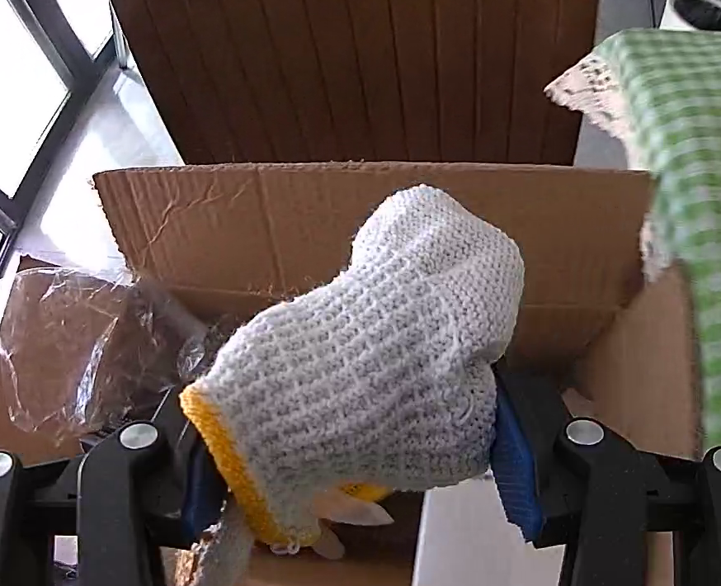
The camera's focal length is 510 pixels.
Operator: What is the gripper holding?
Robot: A white knitted glove
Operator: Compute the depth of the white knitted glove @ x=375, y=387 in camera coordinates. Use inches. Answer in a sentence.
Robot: The distance from the camera to the white knitted glove @ x=375, y=387 comes out to 3.4 inches.
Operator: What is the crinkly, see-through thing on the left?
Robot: Clear plastic wrapping
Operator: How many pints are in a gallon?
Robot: Eight pints
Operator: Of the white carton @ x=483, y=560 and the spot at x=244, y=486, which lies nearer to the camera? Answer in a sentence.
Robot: Of the white carton @ x=483, y=560 and the spot at x=244, y=486, the lower depth value goes to the spot at x=244, y=486.
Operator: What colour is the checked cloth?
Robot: The checked cloth is green and white.
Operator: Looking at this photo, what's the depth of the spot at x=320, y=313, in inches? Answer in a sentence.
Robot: The spot at x=320, y=313 appears at a camera distance of 3.6 inches.
